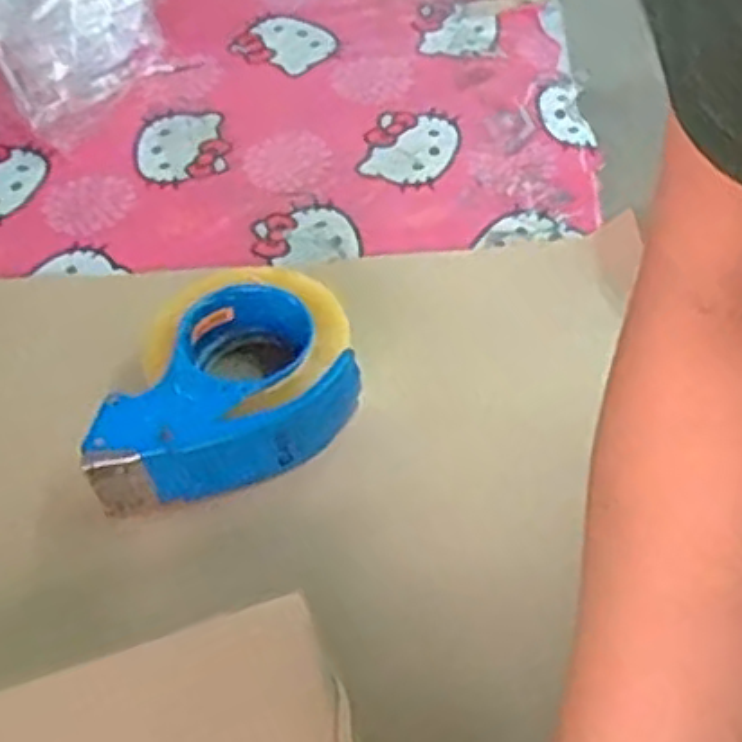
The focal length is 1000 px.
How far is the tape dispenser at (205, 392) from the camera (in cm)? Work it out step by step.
Endpoints: (100, 405), (359, 405)
Actual size ~ 15.7 cm
Size in pixels = 359 - 100 = 259 px
Depth = focal length * actual size / size in pixels = 1000 * 15.7 / 259 = 60.6 cm
